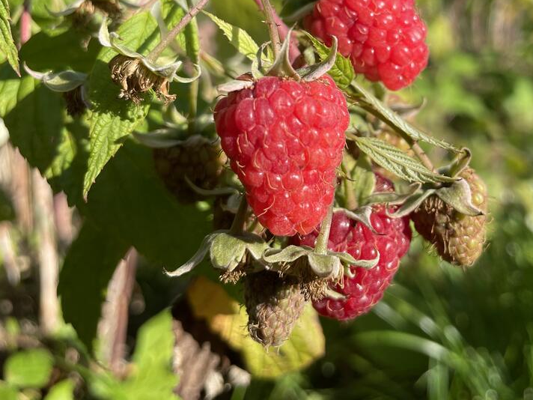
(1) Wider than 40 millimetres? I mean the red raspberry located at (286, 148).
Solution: No
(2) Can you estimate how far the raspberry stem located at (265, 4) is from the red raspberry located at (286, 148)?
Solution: ~22 millimetres
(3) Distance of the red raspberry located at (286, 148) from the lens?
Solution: ~157 millimetres
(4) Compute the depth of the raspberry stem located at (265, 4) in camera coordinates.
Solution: ~159 millimetres
